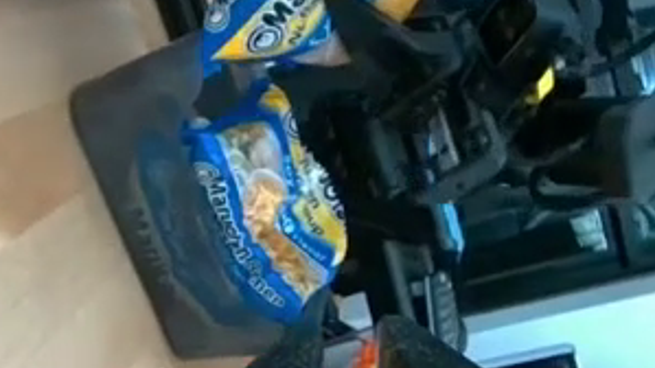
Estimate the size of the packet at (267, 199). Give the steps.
Physical span ≈ 11.8 cm
Opposite edges: (231, 111), (308, 298)
Apparent span = sqrt((308 - 231)^2 + (298 - 111)^2) = 202 px
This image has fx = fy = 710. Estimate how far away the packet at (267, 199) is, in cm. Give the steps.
Depth = focal length * physical span / apparent span = 710 * 11.8 / 202 = 41.5 cm
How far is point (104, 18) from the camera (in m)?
0.461
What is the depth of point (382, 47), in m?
0.402
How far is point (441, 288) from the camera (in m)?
1.182
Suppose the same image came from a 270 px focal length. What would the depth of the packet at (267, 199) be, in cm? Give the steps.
Depth = focal length * physical span / apparent span = 270 * 11.8 / 202 = 15.8 cm
